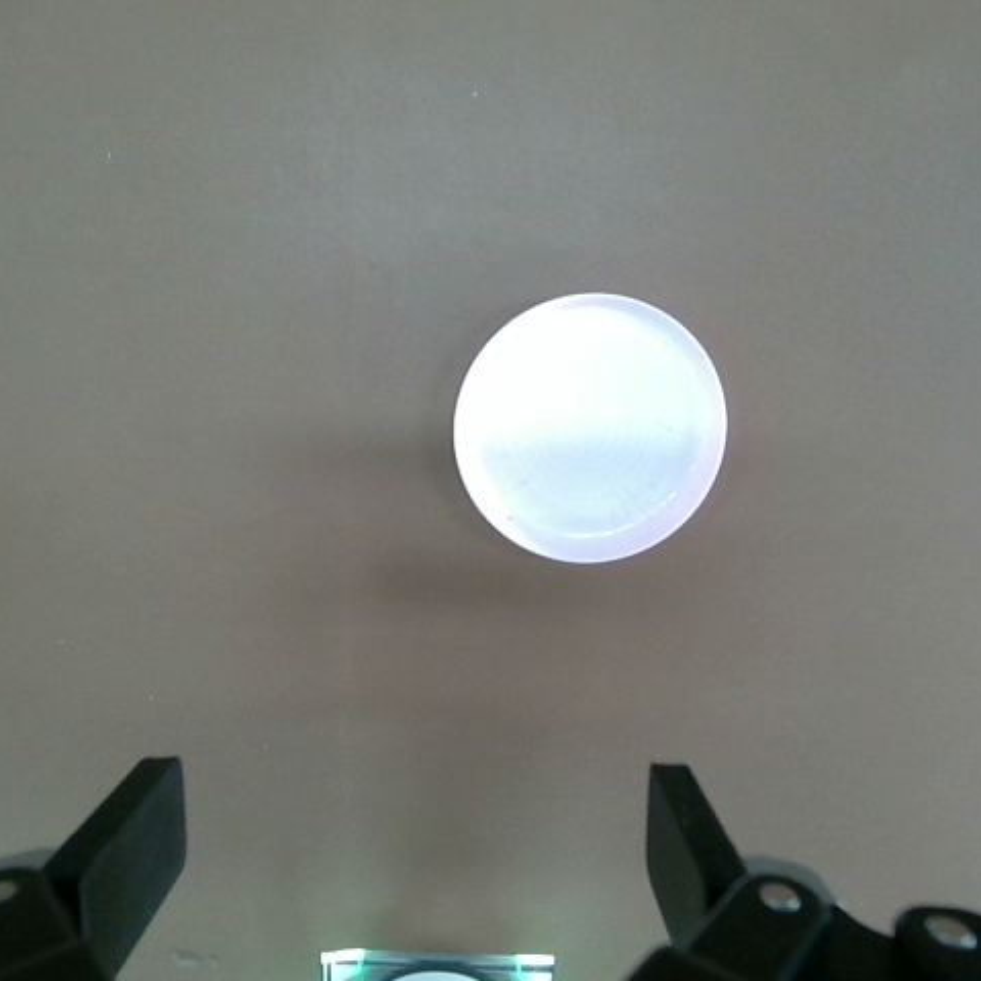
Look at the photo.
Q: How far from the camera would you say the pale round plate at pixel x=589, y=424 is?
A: Its depth is about 0.553 m.
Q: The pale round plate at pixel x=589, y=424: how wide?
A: About 0.185 m, judging by the image.
